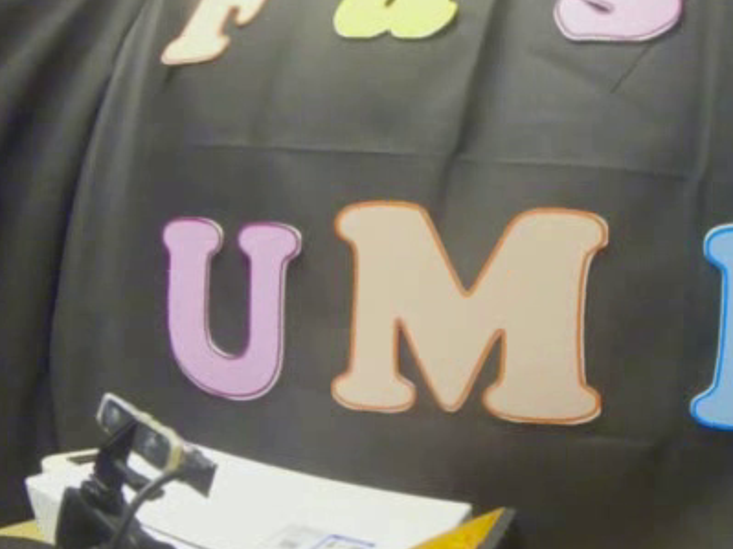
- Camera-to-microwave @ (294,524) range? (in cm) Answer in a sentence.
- From the lens, the microwave @ (294,524) is about 54.9 cm away.
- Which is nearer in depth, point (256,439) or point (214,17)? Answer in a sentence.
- Between point (214,17) and point (256,439), the nearer to the camera turns out to be point (256,439).
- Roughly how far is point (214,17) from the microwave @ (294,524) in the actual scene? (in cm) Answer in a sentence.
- The 3D distance between point (214,17) and the microwave @ (294,524) comes to 96.2 cm.
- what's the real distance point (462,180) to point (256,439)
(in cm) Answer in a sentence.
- The distance separating point (462,180) and point (256,439) is roughly 53.9 cm.
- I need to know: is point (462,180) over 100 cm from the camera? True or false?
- false
